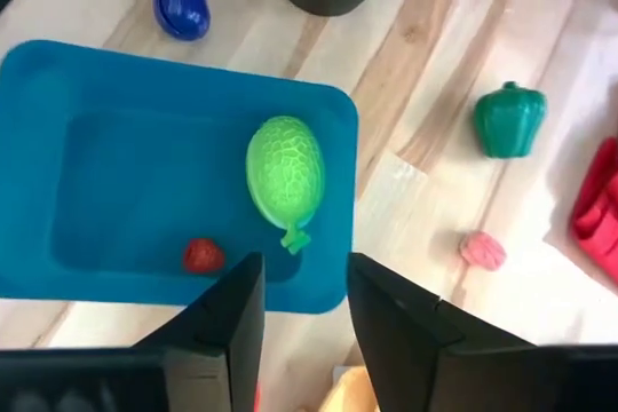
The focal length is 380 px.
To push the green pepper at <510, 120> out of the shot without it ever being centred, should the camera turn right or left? left
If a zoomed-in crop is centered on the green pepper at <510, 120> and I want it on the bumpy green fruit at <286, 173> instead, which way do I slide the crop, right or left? left
